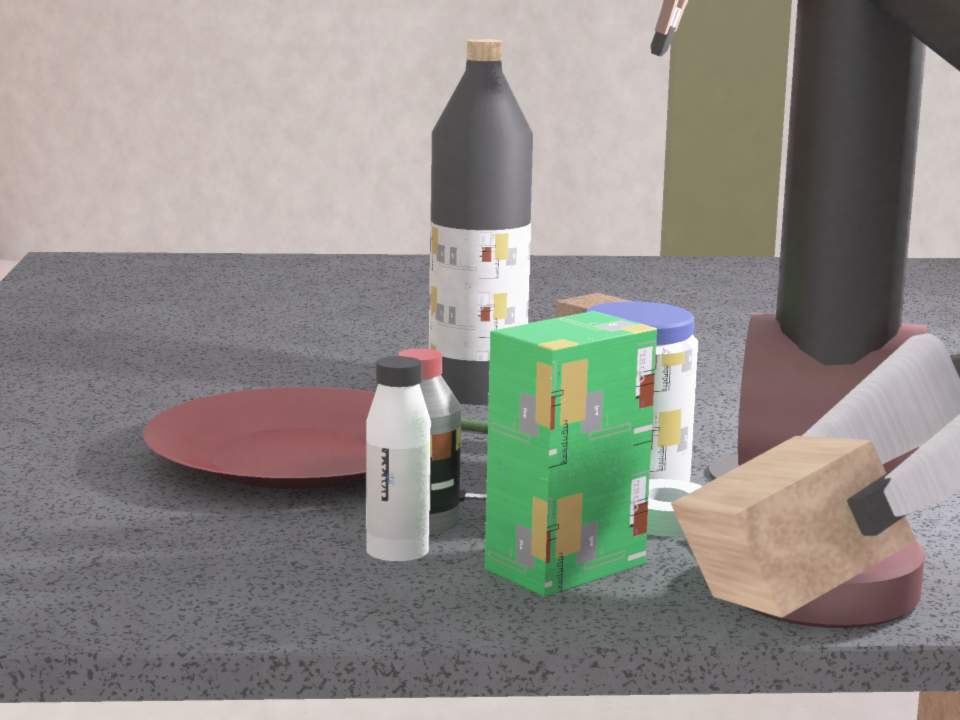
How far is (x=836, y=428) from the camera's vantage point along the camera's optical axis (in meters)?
0.580

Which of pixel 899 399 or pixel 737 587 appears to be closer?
pixel 737 587

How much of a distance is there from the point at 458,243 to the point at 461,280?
32mm

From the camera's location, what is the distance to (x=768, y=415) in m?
1.005

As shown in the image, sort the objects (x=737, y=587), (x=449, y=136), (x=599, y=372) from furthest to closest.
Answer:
(x=449, y=136), (x=599, y=372), (x=737, y=587)

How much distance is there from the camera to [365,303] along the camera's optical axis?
1832 millimetres

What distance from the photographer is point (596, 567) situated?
1080 mm

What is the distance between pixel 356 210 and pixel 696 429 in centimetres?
372.3

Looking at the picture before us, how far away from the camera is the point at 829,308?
0.992 m

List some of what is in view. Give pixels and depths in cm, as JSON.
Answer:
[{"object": "plate", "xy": [269, 436], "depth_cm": 135.0}, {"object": "plug", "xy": [664, 39], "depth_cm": 135.7}]

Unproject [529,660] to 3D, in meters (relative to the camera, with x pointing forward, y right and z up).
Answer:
(0.979, 0.029, -0.176)

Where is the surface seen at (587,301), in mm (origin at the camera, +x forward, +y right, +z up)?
(1486, 96, 52)

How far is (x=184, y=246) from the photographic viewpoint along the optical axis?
208.78 inches

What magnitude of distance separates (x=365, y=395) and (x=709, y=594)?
0.433 meters

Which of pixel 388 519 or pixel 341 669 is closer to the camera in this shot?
pixel 341 669

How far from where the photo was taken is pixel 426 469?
43.47 inches

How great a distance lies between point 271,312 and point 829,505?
1.326 meters

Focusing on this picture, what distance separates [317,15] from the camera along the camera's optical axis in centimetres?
494.9
